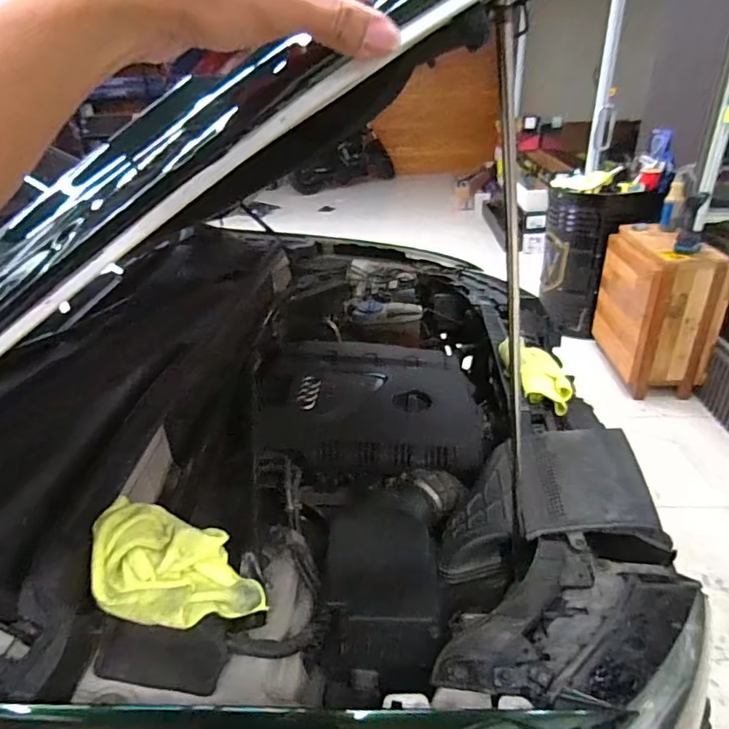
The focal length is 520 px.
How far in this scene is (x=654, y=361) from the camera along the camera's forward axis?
2.592m

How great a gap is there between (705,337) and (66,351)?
2.667 m

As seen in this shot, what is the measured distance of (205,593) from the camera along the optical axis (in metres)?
0.653

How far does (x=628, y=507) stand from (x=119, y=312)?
1073 millimetres

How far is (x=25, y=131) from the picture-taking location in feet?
0.628

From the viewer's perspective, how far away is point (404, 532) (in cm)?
78.7

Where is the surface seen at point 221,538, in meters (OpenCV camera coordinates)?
(-0.195, 0.238, 0.703)

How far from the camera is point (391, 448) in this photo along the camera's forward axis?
1027mm

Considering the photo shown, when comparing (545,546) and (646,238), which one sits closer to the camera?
(545,546)

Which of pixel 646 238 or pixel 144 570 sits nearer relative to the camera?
pixel 144 570

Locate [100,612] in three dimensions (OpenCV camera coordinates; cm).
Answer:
(-32.4, 30.4, 63.4)

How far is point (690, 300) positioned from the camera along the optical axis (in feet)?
7.777

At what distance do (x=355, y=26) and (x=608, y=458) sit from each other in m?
0.926

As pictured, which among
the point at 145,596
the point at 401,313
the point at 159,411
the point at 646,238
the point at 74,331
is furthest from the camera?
the point at 646,238

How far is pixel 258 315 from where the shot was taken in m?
1.312

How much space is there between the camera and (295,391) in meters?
1.185

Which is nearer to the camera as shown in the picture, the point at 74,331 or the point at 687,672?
the point at 687,672

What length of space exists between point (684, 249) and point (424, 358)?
171.4 centimetres

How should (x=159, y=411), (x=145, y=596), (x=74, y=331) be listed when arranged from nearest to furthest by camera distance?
(x=145, y=596)
(x=159, y=411)
(x=74, y=331)

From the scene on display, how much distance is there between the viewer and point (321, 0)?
229 mm

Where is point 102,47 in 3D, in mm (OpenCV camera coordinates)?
(-99, -120, 196)

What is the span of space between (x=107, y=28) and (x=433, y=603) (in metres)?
0.746

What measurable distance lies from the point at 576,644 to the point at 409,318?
1.071 meters
